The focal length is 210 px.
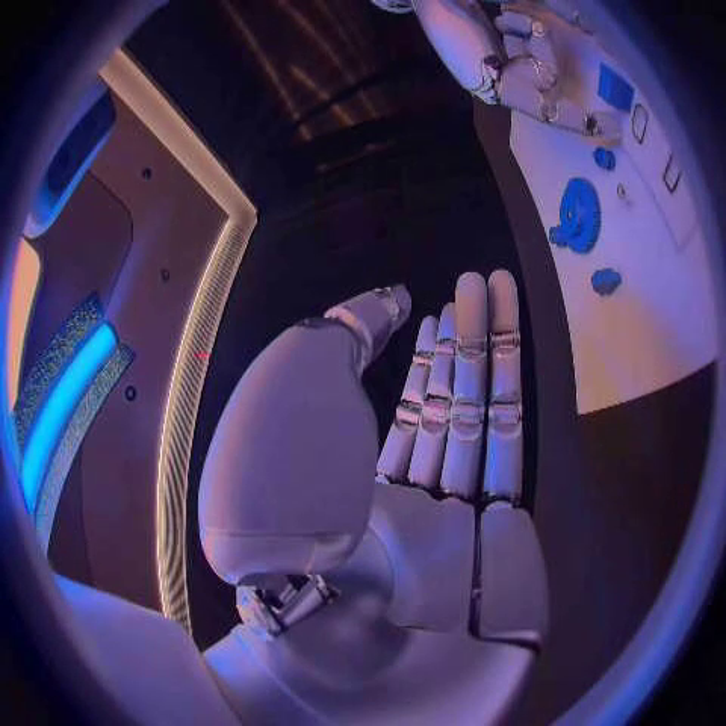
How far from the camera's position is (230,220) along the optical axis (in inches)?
60.22

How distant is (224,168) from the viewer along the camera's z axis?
1.420m

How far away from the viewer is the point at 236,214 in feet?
5.145
